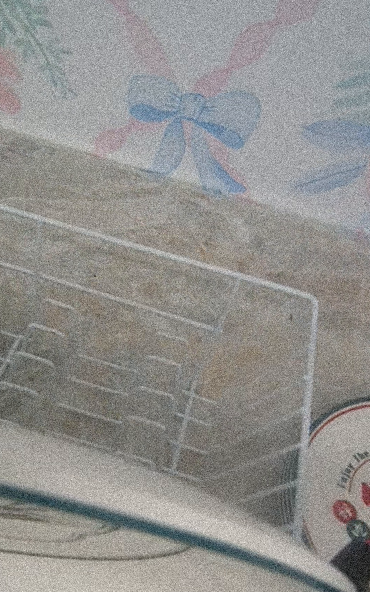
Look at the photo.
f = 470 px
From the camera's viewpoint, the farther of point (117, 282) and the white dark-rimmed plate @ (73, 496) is point (117, 282).
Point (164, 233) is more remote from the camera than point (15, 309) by 5 inches.
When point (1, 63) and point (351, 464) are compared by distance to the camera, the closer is point (351, 464).
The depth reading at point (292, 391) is 17 inches.
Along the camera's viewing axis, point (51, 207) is 21 inches out.
